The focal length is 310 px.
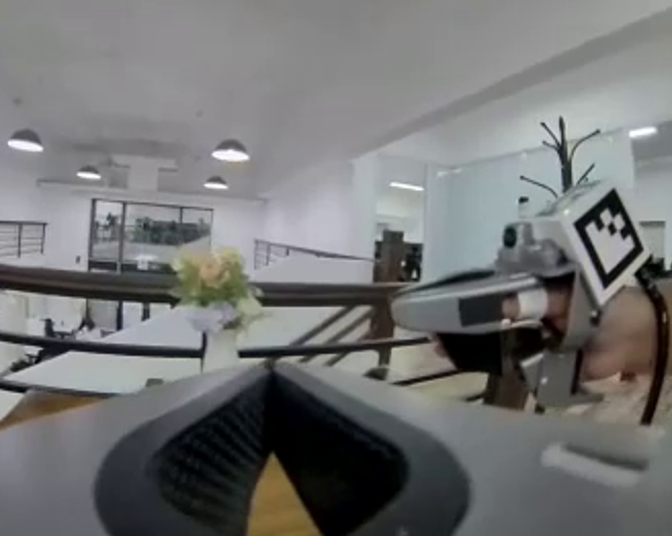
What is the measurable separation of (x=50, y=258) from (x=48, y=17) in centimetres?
556.0

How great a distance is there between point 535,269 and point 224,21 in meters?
3.858

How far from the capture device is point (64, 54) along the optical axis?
243.9 centimetres

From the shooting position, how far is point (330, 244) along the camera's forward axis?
4427 mm

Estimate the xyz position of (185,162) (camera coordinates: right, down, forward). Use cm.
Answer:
(-328.7, -230.8, 595.4)

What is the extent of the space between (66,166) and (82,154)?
0.504 metres

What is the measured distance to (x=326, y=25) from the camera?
2.834 metres

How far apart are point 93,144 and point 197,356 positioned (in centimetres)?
671.8

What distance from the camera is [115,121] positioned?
452.6 cm

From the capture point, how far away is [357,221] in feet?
12.648

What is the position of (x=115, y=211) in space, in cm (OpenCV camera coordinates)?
(-531.3, -124.8, 615.0)

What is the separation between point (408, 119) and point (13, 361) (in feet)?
24.984

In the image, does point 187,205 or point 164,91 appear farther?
point 187,205

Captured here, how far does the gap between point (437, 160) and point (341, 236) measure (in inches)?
73.13

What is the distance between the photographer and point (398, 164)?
4.408 meters

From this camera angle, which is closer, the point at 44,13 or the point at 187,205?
the point at 44,13

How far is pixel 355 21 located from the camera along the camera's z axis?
9.120 ft

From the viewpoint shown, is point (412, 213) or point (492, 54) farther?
point (412, 213)

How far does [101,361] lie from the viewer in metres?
2.007

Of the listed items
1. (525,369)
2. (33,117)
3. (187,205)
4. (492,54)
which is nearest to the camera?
(525,369)

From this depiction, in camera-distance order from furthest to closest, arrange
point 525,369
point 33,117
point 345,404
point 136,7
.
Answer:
point 33,117
point 136,7
point 525,369
point 345,404

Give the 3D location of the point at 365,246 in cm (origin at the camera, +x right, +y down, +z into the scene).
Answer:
(37.4, -26.4, 390.6)

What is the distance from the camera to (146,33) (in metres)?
2.530
